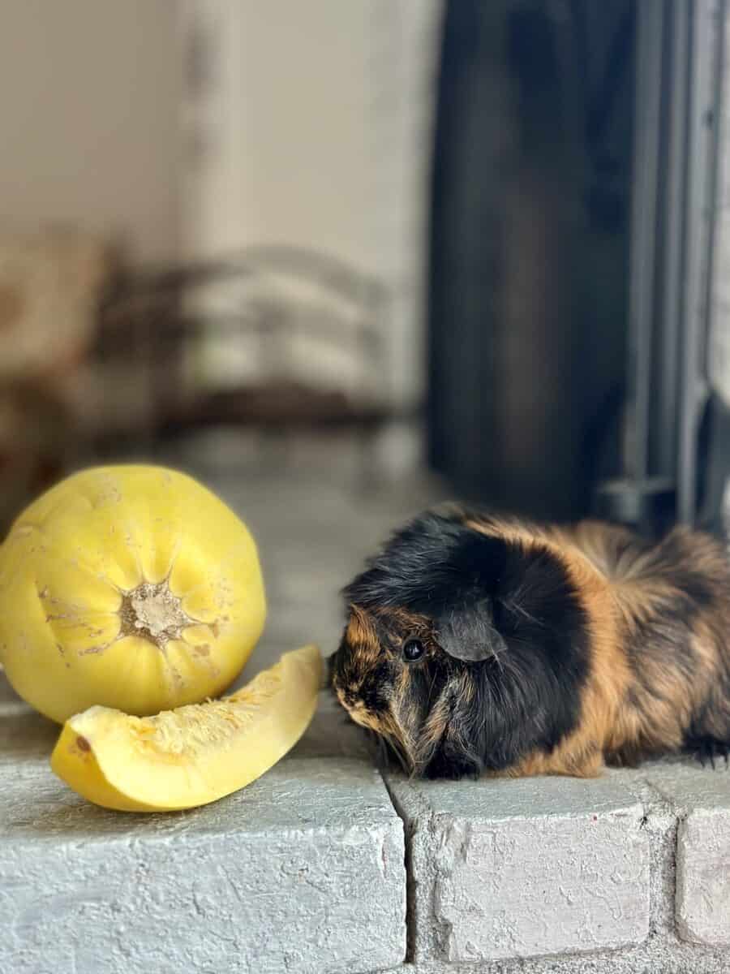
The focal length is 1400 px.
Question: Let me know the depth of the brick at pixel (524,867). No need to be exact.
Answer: 58 cm

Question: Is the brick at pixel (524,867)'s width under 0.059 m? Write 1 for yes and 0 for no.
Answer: 0

